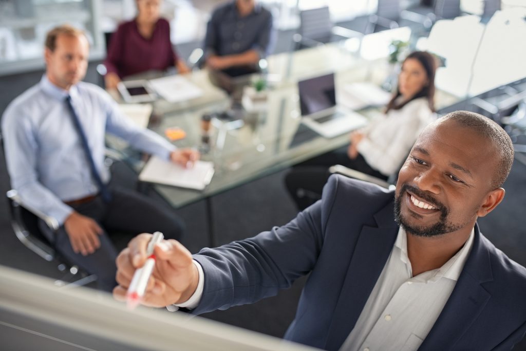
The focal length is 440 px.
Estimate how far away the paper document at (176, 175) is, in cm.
226.6
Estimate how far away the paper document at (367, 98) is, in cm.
319.7
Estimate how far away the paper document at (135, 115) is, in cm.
272.7
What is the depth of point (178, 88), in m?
3.051
